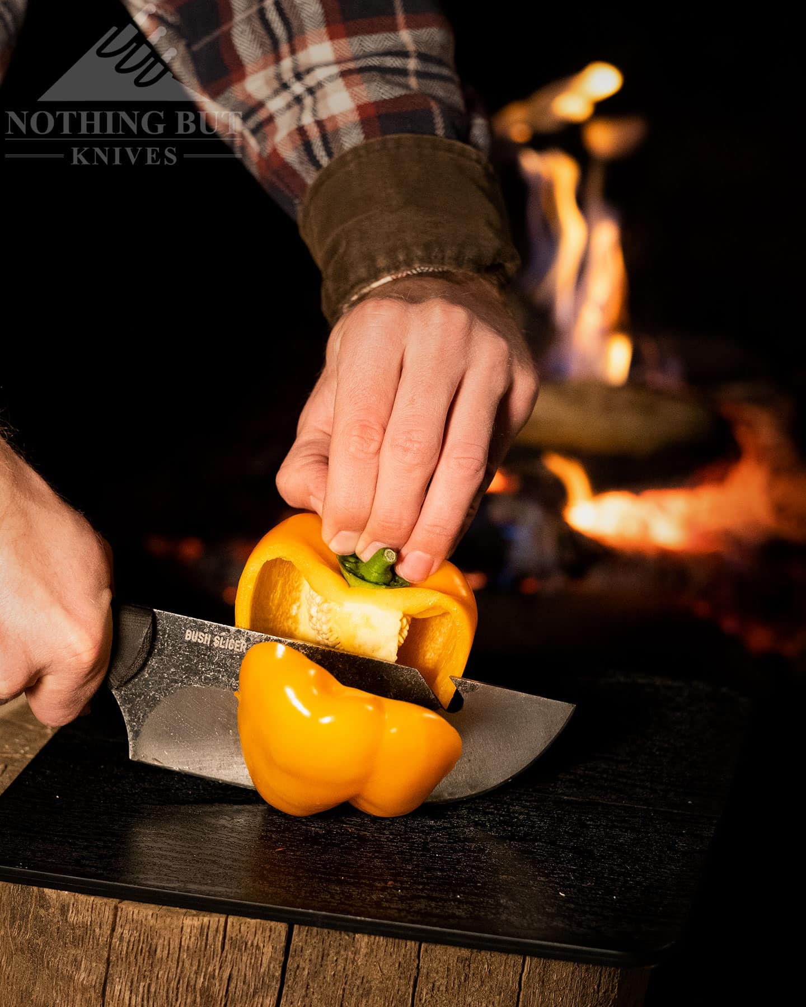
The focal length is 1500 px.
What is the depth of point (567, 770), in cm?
62.0
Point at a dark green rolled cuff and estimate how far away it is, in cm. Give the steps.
Position in the image: (405, 216)
Endpoints: (300, 231), (502, 202)
Span in the image = √((502 − 300)² + (231 − 202)²) = 204 px
Real span ≈ 8.5 cm
Depth = focal length × real span ÷ span in the image = 1500 × 8.5 ÷ 204 = 62.5 cm
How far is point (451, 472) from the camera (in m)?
0.543
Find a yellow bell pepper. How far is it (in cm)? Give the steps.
Position in the image: (356, 606)
Endpoints: (245, 568), (471, 643)
Span in the image = √((471 − 245)² + (643 − 568)²) = 238 px
Real span ≈ 9.3 cm
Depth = focal length × real span ÷ span in the image = 1500 × 9.3 ÷ 238 = 58.6 cm
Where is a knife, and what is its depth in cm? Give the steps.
Position in the image: (204, 702)
Endpoints: (107, 678), (554, 738)
Span in the image = √((554 − 107)² + (738 − 678)²) = 451 px
Real span ≈ 17.3 cm
Depth = focal length × real span ÷ span in the image = 1500 × 17.3 ÷ 451 = 57.5 cm
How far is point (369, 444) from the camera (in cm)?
53.2
